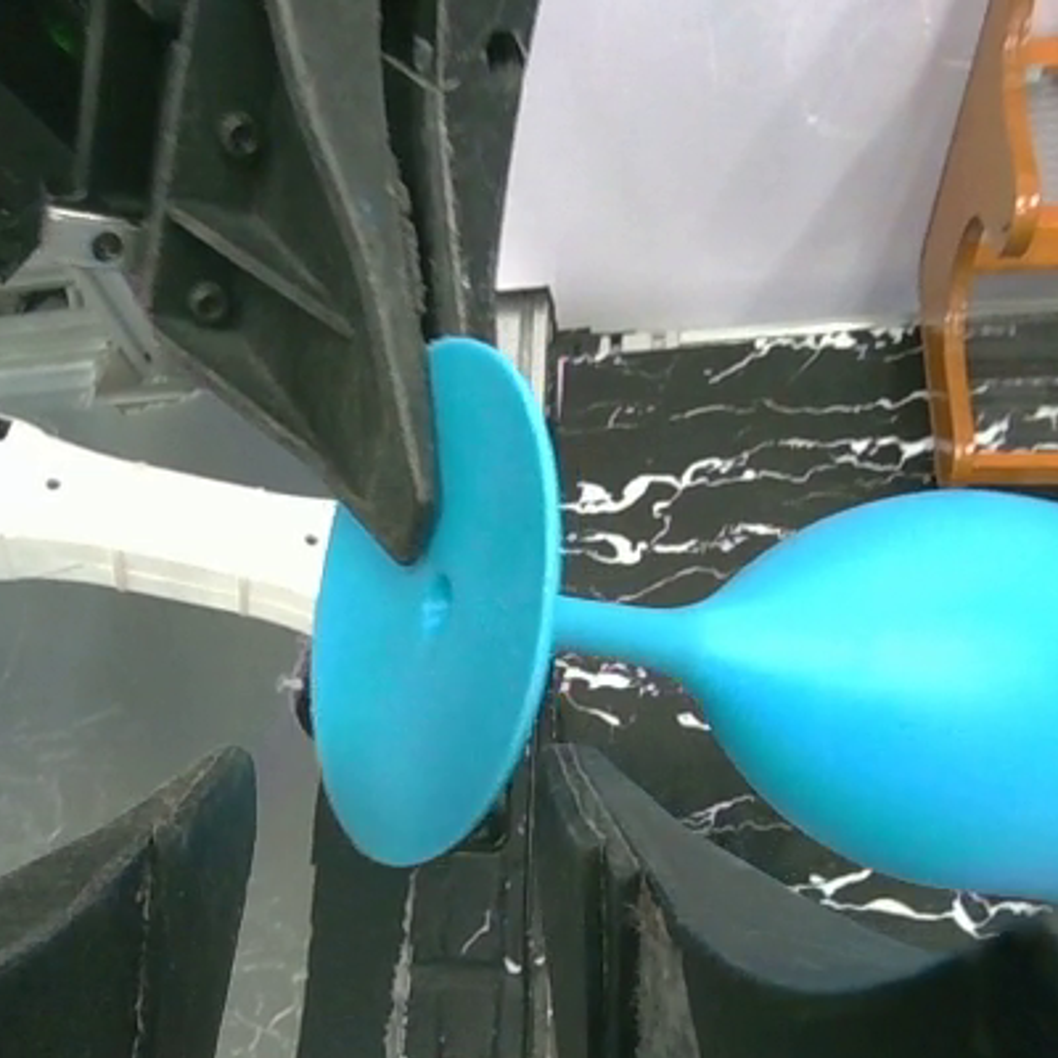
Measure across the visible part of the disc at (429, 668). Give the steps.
Physical size: about 7.2 cm
Opposite edges: (406, 862), (469, 340)
Size in the image = sqrt((469 - 406)^2 + (862 - 340)^2) = 526 px
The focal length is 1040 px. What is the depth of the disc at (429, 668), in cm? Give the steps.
Depth = focal length * physical size / size in the image = 1040 * 7.2 / 526 = 14.2 cm
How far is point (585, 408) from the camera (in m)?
0.696
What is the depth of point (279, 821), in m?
0.604
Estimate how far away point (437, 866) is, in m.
0.575
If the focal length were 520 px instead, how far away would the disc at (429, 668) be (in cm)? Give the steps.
Depth = focal length * physical size / size in the image = 520 * 7.2 / 526 = 7.1 cm
